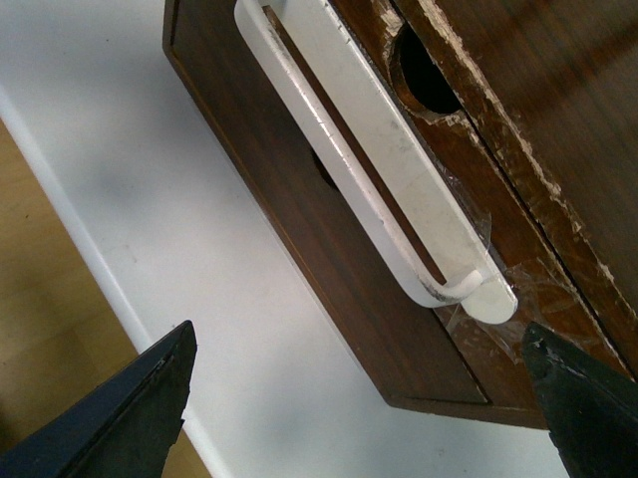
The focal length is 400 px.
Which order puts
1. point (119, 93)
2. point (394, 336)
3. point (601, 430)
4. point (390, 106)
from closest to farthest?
point (601, 430) → point (390, 106) → point (394, 336) → point (119, 93)

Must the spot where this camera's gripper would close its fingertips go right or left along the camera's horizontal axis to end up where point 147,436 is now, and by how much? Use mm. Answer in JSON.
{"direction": "left", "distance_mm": 41}

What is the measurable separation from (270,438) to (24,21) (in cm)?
36.2

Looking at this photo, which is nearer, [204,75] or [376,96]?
[376,96]

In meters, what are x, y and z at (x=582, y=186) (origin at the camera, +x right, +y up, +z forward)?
(0.100, 0.022, 0.150)

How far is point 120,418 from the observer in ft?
0.223

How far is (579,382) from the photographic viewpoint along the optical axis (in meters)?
0.081

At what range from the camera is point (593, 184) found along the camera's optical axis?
0.503 ft

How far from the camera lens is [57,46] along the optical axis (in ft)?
0.994

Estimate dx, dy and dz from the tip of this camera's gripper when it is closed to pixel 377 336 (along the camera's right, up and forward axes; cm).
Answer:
(3.3, -4.3, 18.0)

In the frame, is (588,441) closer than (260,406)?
Yes

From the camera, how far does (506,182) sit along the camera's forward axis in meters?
0.154

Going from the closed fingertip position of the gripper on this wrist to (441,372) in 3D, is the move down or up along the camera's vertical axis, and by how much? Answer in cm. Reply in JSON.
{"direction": "down", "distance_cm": 5.6}

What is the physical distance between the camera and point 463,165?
16.3 centimetres

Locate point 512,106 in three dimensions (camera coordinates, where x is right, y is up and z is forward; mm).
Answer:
(71, 51, 145)

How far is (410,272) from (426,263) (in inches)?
1.46

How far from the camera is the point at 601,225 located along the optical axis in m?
0.147

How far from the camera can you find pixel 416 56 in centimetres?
17.1

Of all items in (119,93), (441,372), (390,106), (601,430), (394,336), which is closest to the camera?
(601,430)

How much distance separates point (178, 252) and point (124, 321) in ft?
0.196

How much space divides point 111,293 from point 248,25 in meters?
0.198

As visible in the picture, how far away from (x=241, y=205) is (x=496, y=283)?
213mm

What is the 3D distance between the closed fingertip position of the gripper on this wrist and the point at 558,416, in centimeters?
5.0

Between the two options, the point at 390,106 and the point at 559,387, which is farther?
the point at 390,106

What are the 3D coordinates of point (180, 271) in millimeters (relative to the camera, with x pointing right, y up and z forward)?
(-101, -20, 289)

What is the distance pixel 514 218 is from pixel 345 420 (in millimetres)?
218

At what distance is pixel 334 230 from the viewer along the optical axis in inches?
10.17
